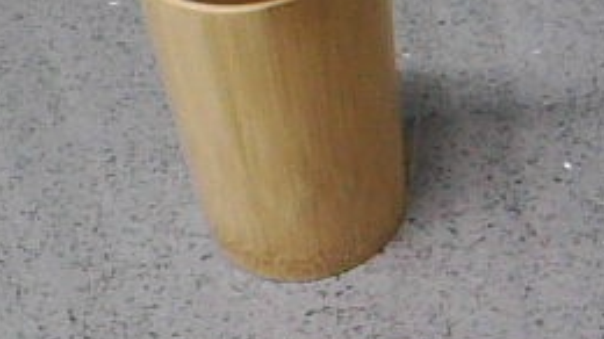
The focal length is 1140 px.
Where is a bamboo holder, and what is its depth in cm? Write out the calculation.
Pixel: (275, 61)
Edge pixels: (171, 102), (390, 41)
Size in pixels = √((390 - 171)² + (102 - 41)²) = 227 px
Real size ≈ 7.5 cm
Distance = focal length × real size / size in pixels = 1140 × 7.5 / 227 = 37.7 cm
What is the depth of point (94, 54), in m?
0.530
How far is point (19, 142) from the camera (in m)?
0.489
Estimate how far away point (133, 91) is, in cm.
51.0
